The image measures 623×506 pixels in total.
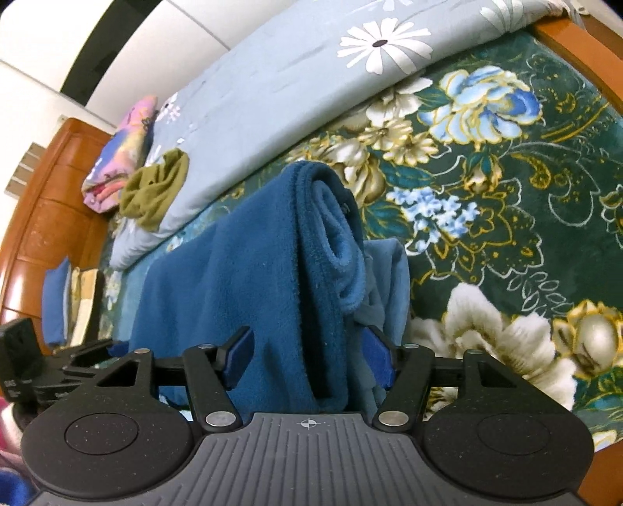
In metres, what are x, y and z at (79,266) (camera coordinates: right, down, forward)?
(-1.225, -0.015, 1.211)

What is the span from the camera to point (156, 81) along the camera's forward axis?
4.837 feet

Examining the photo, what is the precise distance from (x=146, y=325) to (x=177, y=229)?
616 millimetres

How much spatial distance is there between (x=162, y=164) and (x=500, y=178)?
883mm

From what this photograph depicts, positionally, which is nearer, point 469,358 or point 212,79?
point 469,358

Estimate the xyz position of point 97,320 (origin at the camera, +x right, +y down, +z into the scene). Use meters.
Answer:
(-0.965, 0.236, 1.067)

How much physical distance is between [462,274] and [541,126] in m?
0.25

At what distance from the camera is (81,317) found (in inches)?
38.71

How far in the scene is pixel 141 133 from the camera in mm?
1295

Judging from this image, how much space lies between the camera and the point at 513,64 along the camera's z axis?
12.11 inches

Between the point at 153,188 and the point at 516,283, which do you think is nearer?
the point at 516,283

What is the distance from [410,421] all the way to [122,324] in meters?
1.09

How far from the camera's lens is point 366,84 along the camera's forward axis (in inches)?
17.57

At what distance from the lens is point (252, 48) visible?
0.92m

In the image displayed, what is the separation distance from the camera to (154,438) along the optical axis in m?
0.05

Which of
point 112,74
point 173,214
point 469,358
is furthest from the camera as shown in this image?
point 112,74

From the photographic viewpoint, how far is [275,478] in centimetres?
4.1

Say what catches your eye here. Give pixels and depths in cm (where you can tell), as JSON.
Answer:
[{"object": "wooden headboard", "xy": [51, 202]}, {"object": "pink folded cloth", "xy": [117, 156], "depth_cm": 117.8}, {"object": "olive garment", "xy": [156, 187], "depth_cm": 77.0}]
